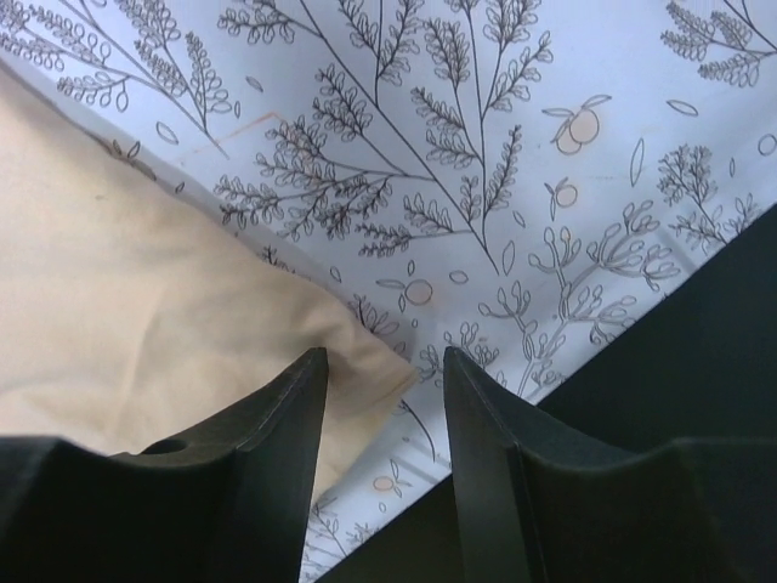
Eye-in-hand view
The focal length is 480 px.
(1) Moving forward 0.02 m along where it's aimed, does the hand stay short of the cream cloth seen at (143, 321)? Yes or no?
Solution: No.
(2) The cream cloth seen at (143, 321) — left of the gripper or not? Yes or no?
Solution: Yes.
